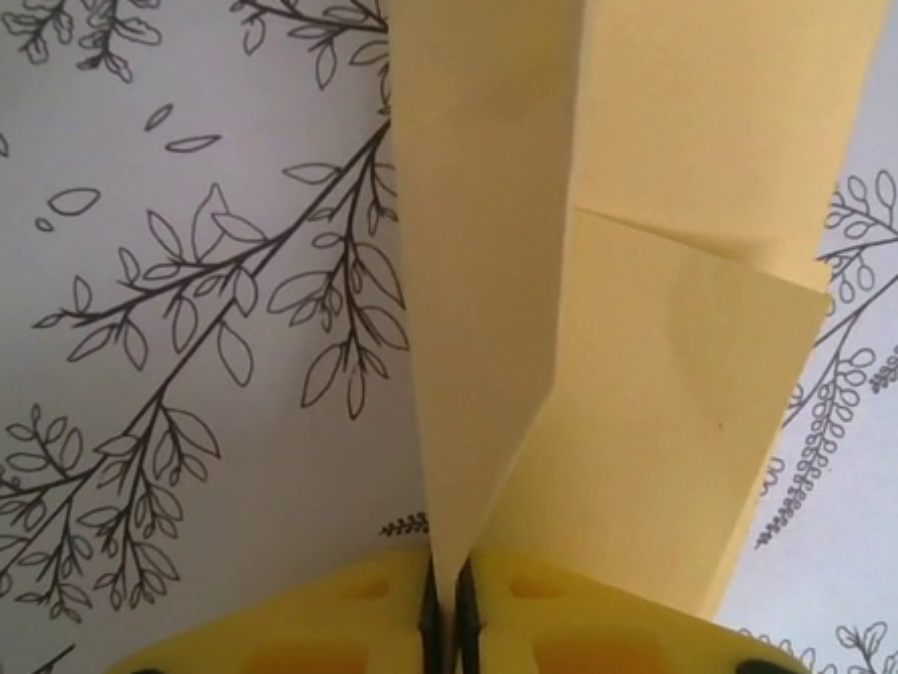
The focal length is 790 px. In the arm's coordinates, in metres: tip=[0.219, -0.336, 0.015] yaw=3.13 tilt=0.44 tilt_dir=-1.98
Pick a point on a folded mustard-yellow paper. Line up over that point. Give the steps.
Folded mustard-yellow paper: at (488, 176)
Going straight down, the gripper lands at: (449, 578)
Error right in the image ≈ 0.004 m
Error up in the image ≈ 0.048 m
Image right, in the arm's axes = (cos(yaw), sin(yaw)) = (cos(3.13), sin(3.13)) = (-1.000, 0.012)
Image up, in the arm's axes = (-sin(yaw), cos(yaw)) = (-0.012, -1.000)
Move = error right × image right + error up × image up = 0.004 × (-1.000, 0.012) + 0.048 × (-0.012, -1.000) = (-0.005, -0.048) m
New position = tip + move = (0.219, -0.336) + (-0.005, -0.048) = (0.214, -0.384) m
Length of the move = √((-0.005)² + (-0.048)²) = 0.048 m
Lined up already (within 0.02 m)? 0.048 ≥ 0.02, so no
